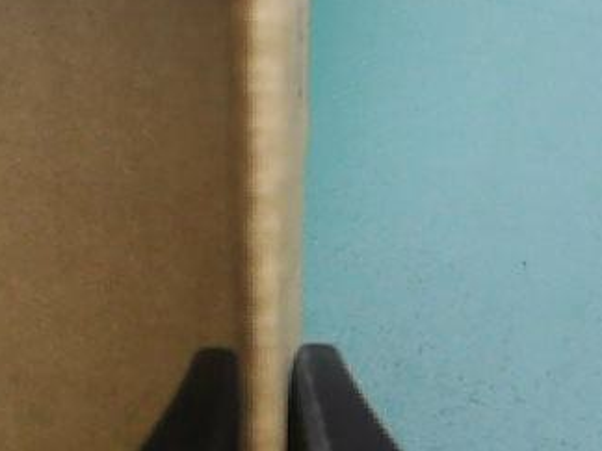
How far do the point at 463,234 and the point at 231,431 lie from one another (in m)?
0.400

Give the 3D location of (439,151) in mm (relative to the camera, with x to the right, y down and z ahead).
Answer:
(76, -41, 507)

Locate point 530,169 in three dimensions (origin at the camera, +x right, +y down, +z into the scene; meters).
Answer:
(0.123, -0.030, 0.500)

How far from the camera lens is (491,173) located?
0.500 m

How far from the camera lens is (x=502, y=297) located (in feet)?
1.546

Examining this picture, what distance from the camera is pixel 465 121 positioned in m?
0.514

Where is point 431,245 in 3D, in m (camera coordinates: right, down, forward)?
(0.068, 0.010, 0.483)

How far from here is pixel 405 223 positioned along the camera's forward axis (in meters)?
0.489

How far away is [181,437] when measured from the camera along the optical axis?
0.310 ft

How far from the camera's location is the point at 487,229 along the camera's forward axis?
48.6 centimetres

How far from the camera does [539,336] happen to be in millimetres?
463

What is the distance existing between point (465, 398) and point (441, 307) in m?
0.046

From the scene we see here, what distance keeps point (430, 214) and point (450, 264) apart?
30 mm

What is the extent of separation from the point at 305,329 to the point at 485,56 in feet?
0.634

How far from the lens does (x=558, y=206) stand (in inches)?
19.32

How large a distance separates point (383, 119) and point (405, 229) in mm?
68

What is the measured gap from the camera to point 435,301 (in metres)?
0.471

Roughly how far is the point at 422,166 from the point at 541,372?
0.405 ft
